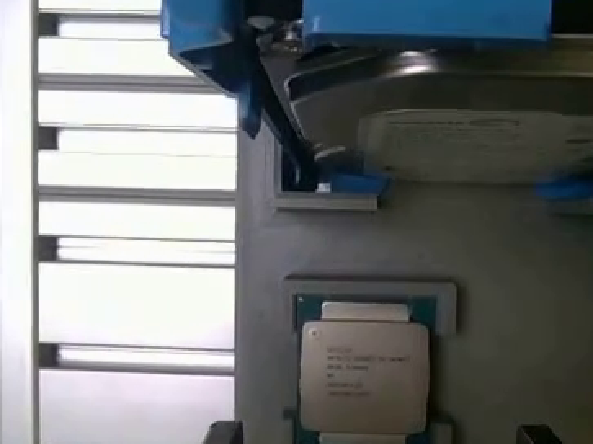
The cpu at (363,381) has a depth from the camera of 209mm.
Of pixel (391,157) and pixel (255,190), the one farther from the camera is pixel (255,190).
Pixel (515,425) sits 217mm from the camera.
